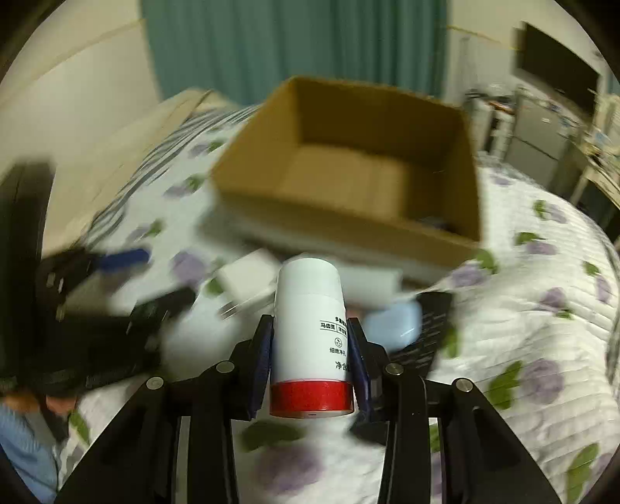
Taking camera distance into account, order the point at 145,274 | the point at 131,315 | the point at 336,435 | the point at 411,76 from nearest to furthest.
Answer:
the point at 131,315 → the point at 336,435 → the point at 145,274 → the point at 411,76

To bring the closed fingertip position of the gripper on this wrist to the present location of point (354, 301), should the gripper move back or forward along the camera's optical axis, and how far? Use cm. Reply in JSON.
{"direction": "forward", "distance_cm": 6.5}

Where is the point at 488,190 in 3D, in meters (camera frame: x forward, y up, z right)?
(0.266, 0.102, 0.261)

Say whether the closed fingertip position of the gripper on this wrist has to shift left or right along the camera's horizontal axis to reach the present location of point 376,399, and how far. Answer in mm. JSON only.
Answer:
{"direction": "right", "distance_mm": 20}

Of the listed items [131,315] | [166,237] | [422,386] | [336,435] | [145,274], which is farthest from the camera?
[166,237]

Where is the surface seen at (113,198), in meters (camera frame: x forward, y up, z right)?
(0.323, 0.115, -0.367)

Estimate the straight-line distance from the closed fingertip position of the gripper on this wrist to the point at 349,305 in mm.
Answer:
80

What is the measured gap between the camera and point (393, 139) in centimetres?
27.4

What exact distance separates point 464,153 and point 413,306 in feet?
0.536

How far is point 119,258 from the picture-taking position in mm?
157

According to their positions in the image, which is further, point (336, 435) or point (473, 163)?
point (473, 163)

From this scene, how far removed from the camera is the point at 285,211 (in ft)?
0.567

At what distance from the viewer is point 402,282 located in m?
0.219

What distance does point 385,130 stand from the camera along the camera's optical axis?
26.7 cm

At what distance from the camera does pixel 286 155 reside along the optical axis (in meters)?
0.297

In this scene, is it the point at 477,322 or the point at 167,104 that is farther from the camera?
the point at 167,104

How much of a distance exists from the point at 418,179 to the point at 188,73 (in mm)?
1137

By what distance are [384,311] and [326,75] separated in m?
2.069

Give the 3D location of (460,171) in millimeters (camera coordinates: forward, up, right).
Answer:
(198, 92, 155)

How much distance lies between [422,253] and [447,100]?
1.967 m

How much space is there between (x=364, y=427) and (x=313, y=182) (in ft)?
0.894

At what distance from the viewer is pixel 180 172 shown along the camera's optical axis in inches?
13.59

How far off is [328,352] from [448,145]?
293mm

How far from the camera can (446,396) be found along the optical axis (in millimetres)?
62

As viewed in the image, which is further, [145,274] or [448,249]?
[145,274]

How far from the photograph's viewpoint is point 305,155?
1.039 feet

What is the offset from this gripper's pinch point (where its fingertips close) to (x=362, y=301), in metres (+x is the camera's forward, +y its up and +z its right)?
(0.063, 0.003, 0.042)
